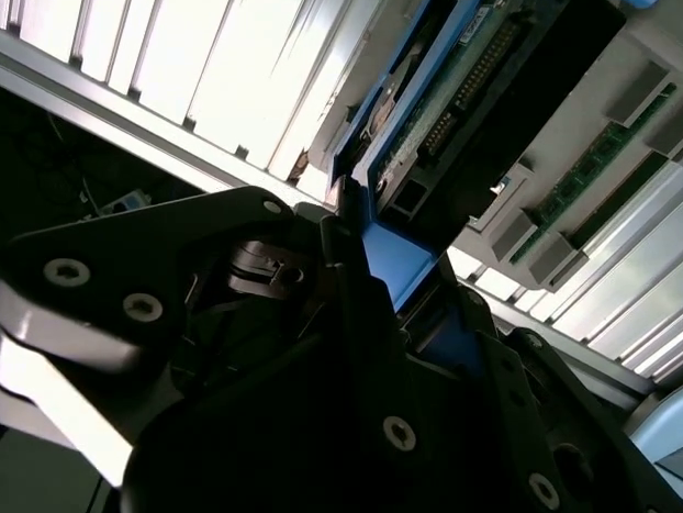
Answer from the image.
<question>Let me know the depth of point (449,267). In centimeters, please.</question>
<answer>14</answer>
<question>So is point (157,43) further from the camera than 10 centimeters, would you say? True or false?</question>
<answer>true</answer>
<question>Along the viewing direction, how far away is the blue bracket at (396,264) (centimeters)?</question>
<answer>13</answer>
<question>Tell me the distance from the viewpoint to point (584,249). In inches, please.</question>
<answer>13</answer>
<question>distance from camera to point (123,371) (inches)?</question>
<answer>3</answer>
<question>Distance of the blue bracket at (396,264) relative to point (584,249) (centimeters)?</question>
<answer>26</answer>
